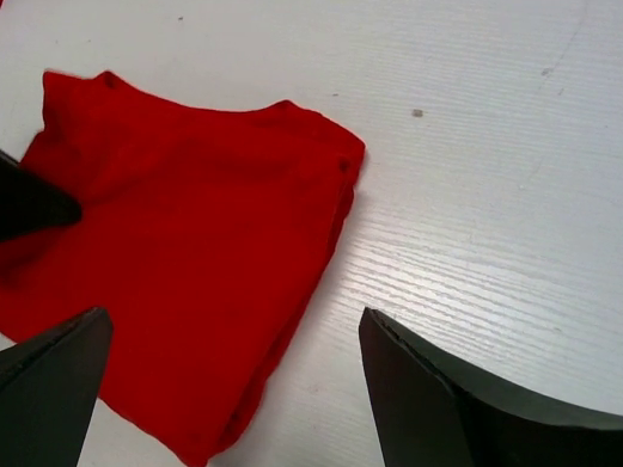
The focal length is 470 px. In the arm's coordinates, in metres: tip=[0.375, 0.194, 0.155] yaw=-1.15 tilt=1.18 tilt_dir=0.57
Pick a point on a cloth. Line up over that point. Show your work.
Cloth: at (203, 238)
Spot straight below the gripper: (323, 356)
Gap right in the image: about -0.074 m
Gap up in the image: about 0.076 m
Image right, in the arm's axes = (cos(yaw), sin(yaw)) = (cos(-1.15), sin(-1.15)) = (0.408, -0.913)
Image up, in the arm's axes = (-sin(yaw), cos(yaw)) = (0.913, 0.408)
Move = gap right * image right + gap up * image up = -0.074 * (0.408, -0.913) + 0.076 * (0.913, 0.408) = (0.039, 0.099) m
Target = tip + move = (0.375, 0.194) + (0.039, 0.099) = (0.414, 0.293) m
Distance to move = sqrt(0.039^2 + 0.099^2) = 0.106 m
Lined up before moving (within 0.02 m)? 0.106 >= 0.02, so no
